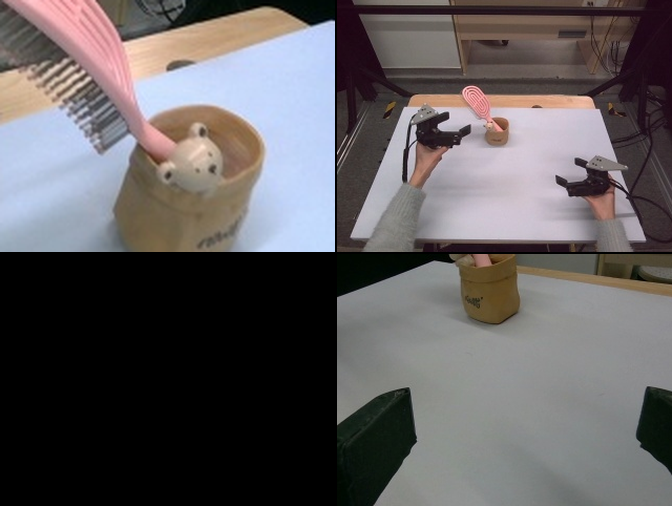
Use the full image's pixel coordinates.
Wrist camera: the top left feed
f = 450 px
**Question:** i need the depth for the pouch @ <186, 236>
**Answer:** 25.5 cm

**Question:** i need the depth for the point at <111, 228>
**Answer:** 30.3 cm

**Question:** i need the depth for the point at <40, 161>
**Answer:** 33.9 cm

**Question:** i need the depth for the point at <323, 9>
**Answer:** 141.6 cm

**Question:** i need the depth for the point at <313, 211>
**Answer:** 34.5 cm

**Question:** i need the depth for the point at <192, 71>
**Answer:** 47.1 cm

